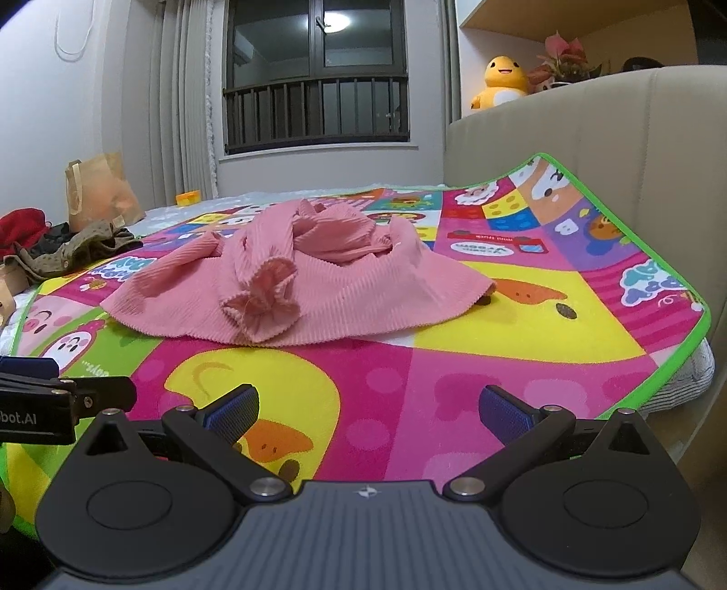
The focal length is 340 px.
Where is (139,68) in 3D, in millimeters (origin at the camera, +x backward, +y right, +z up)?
(-1477, -1561, 1642)

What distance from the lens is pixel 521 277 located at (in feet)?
1.133

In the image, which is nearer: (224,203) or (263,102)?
(224,203)

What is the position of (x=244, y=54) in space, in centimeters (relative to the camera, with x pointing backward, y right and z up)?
(-187.7, -91.8, 188.8)

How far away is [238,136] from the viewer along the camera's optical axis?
7.089 ft

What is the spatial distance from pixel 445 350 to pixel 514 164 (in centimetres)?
71.3

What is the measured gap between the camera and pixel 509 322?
10.08 inches

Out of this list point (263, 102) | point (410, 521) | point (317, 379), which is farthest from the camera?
point (263, 102)

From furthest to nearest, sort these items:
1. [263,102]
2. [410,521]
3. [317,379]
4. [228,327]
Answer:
[263,102] > [228,327] > [317,379] > [410,521]

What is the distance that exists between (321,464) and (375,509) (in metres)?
0.115

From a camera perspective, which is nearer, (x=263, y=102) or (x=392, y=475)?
(x=392, y=475)

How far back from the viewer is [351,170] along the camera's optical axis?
86.69 inches

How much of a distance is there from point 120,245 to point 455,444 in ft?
2.327

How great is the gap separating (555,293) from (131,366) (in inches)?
15.09

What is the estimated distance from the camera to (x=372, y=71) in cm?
196.8

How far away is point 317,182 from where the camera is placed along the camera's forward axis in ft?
7.317

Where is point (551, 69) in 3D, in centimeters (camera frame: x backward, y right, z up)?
(-69.1, 53.3, 69.2)

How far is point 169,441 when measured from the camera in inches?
2.95

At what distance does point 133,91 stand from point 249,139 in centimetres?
98.6

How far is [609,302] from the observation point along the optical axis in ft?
0.909

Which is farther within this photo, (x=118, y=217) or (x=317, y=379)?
(x=118, y=217)

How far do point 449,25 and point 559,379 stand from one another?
240.4cm

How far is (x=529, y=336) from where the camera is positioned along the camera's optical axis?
0.788ft
